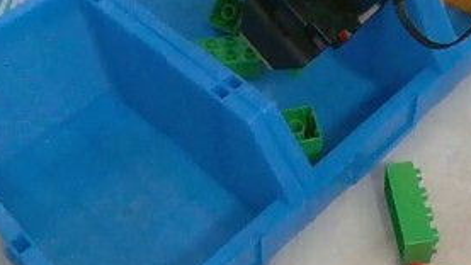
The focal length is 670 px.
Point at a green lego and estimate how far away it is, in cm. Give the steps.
Pixel: (407, 194)
Edge pixels: (399, 163), (423, 262)
Span in pixels = √((423 - 399)² + (262 - 163)²) = 102 px
Physical span ≈ 6.9 cm
Distance = focal length × physical span / span in pixels = 670 × 6.9 / 102 = 45.3 cm
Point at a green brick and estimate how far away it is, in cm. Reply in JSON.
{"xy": [225, 16], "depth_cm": 59.4}
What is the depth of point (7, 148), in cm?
51.9
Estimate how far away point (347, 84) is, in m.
0.548
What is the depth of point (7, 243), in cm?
34.9
